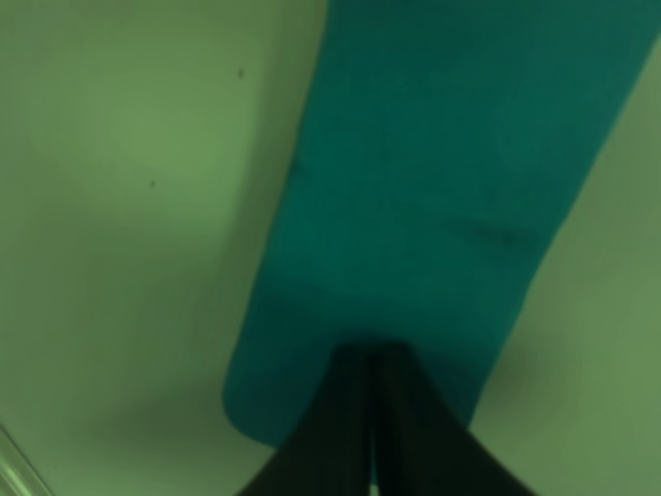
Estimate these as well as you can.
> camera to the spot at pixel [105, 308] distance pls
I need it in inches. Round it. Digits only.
6
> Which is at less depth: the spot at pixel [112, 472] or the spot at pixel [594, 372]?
spot at pixel [594, 372]
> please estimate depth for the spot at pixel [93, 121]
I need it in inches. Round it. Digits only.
5
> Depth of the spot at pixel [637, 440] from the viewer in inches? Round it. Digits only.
5
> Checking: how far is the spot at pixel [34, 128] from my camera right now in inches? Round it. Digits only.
5
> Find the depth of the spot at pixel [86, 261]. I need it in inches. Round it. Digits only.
6
